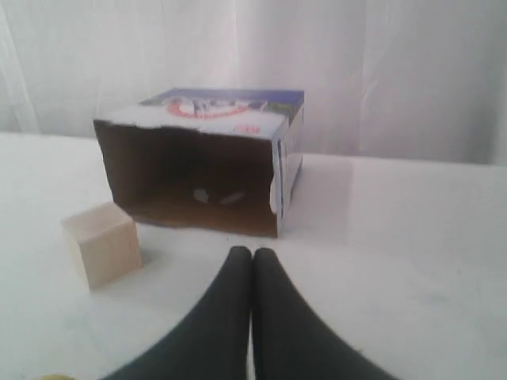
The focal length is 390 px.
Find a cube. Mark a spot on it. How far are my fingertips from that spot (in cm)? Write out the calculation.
Where the fingertips would meet: at (250, 276), depth ≈ 12.0 cm
Cube: at (103, 243), depth ≈ 41.3 cm
Ahead = object depth - fingertip depth = 41.3 - 12.0 = 29.3 cm
Right of the fingertips ≈ -15.6 cm
Down from the fingertips ≈ 4.2 cm
Distance = √(ahead² + right² + down²) = √(29.3² + (-15.6)² + 4.2²) = 33.5 cm
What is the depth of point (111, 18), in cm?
82.6
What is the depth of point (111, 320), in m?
0.38
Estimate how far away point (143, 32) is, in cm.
81.5
